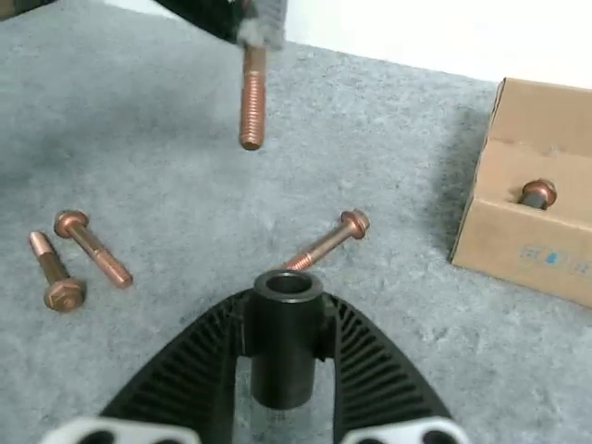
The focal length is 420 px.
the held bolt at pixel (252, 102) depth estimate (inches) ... 6
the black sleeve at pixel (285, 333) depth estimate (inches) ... 4
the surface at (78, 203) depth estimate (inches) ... 12
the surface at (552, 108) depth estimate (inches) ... 12
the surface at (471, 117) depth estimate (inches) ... 14
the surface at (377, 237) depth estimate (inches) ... 11
